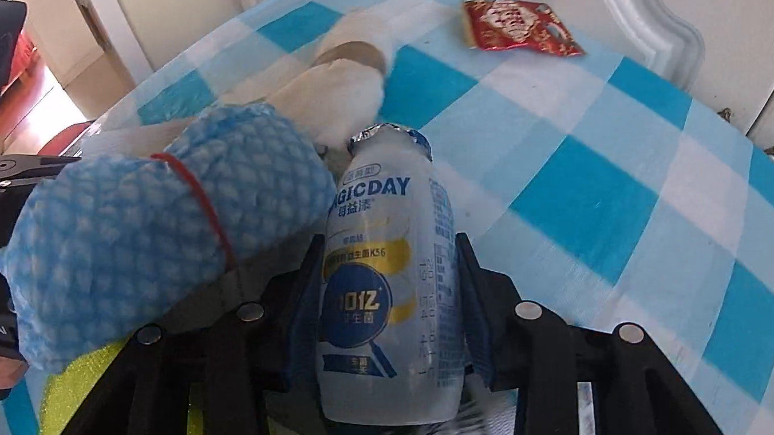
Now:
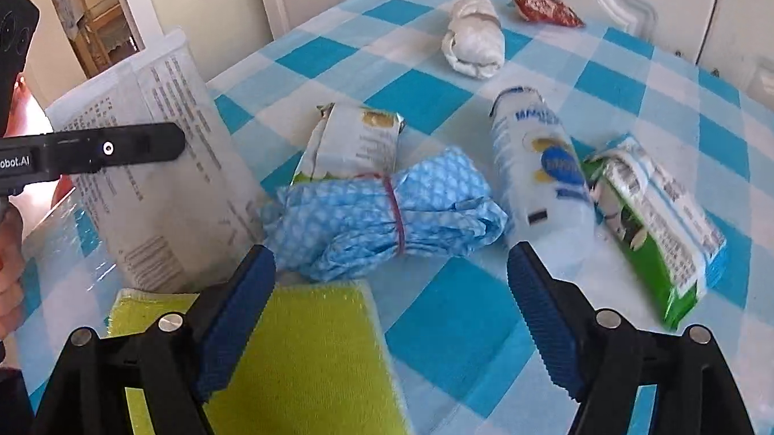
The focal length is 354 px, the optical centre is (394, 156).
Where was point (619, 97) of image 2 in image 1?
[596, 233]
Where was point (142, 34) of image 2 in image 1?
[106, 25]
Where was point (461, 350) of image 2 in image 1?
out of view
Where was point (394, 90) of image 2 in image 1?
hidden
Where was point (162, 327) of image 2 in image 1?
on the gripper
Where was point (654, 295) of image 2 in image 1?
out of view
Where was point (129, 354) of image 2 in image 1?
on the gripper
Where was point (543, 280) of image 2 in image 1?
on the gripper
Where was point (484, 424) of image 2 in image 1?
out of view
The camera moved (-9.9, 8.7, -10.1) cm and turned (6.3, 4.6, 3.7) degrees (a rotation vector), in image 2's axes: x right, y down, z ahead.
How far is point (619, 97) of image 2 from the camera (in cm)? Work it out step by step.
Same point in image 1: (596, 233)
Lens distortion: too large to triangulate
Depth by eye ~ 23.3 cm
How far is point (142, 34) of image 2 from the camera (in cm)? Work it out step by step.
Same point in image 1: (106, 25)
Lens distortion: too large to triangulate
Depth by eye ~ 56.4 cm
